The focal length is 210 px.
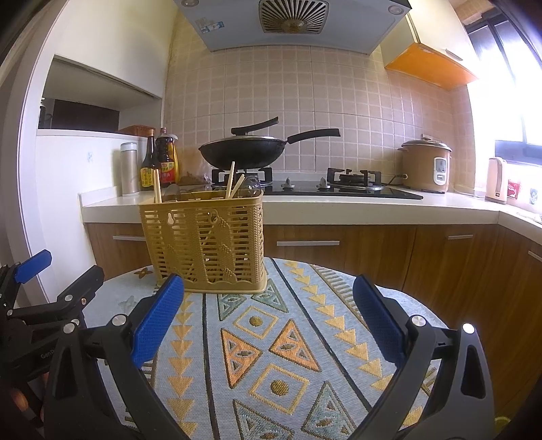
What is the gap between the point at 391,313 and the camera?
68mm

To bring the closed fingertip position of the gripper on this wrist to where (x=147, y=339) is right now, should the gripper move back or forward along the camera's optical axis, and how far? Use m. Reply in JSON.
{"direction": "back", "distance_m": 0.068}

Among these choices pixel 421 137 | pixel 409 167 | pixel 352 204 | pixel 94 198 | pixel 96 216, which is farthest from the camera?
pixel 421 137

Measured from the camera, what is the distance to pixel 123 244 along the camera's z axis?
1.625ft

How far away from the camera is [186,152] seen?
98.1 centimetres

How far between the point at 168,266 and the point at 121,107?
1171 millimetres

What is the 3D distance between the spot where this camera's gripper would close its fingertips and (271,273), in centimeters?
23.3

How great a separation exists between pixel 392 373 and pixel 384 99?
1185mm

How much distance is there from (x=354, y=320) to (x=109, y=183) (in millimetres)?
851

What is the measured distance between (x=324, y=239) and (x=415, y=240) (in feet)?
0.868

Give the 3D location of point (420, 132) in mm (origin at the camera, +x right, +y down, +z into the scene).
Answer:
(859, -505, 881)

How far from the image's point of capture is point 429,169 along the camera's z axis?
0.703 meters

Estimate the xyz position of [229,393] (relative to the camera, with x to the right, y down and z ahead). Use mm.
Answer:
(-37, 160, 141)

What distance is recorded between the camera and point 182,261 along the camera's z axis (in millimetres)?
288

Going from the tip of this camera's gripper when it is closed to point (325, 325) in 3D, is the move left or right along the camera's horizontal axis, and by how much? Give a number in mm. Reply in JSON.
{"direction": "right", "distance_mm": 68}

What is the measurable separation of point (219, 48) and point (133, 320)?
124.4 centimetres

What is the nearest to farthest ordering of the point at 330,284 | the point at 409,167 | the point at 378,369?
the point at 378,369, the point at 330,284, the point at 409,167

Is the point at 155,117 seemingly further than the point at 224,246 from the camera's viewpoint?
Yes

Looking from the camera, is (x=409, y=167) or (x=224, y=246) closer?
(x=224, y=246)

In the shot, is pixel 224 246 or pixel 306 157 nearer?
pixel 224 246

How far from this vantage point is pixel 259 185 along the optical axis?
67.6 cm

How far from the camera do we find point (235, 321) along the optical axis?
0.242 metres

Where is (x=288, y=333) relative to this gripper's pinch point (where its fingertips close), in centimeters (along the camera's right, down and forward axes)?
(2.1, 9.7, 9.1)

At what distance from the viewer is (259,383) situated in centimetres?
15.4

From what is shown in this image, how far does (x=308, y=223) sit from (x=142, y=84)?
38.61 inches

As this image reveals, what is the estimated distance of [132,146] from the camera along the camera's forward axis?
0.616m

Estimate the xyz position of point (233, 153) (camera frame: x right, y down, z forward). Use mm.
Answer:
(-111, -206, 611)
